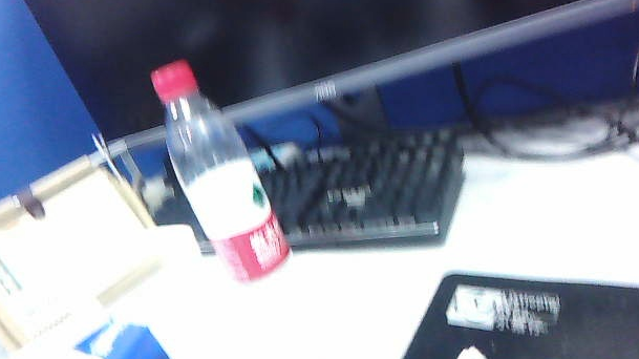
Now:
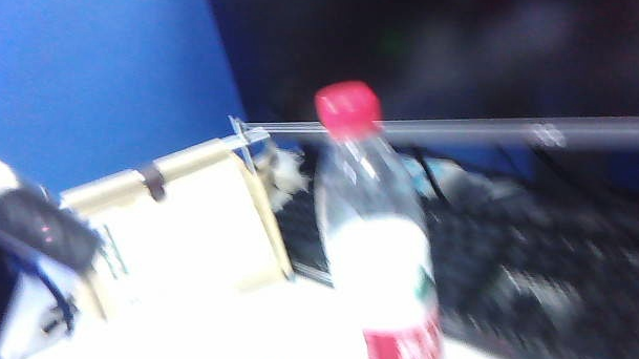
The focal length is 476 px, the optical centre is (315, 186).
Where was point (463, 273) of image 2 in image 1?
[298, 202]
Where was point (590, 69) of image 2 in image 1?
[335, 39]
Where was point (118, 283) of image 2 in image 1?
[13, 299]
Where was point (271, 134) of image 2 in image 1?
[130, 149]
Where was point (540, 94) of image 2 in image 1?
[313, 63]
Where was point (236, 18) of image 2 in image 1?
[78, 56]
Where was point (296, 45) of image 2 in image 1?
[133, 67]
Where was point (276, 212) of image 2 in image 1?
[151, 217]
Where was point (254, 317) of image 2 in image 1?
[148, 295]
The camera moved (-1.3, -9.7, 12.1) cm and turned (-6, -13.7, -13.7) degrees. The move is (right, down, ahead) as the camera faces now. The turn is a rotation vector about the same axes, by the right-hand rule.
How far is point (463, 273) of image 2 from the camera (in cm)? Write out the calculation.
Match in image 1: (298, 202)
Lens distortion: small
Without the rotation = (298, 202) rotated by (6, 13.7, 13.7) degrees = (415, 161)
Shift in y = 161 - 273 = -112 px
Pixels from centre = 161 - 186 = -25 px
Depth = (focal length * move down - pixels from centre * move ahead) / shift = (476 * (-9.7) - (-25) * 12.1) / (-112) = (-4617.2 - (-302.5)) / (-112) = -4314.7 / (-112) = 38.5 cm
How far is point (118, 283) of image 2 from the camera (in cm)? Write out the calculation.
Match in image 1: (13, 299)
Lens distortion: small
Without the rotation = (13, 299) rotated by (6, 13.7, 13.7) degrees = (146, 185)
Shift in y = 185 - 283 = -98 px
Pixels from centre = 185 - 186 = -1 px
Depth = (focal length * move down - pixels from centre * move ahead) / shift = (476 * (-9.7) - (-1) * 12.1) / (-98) = (-4617.2 - (-12.1)) / (-98) = -4605.1 / (-98) = 47.0 cm
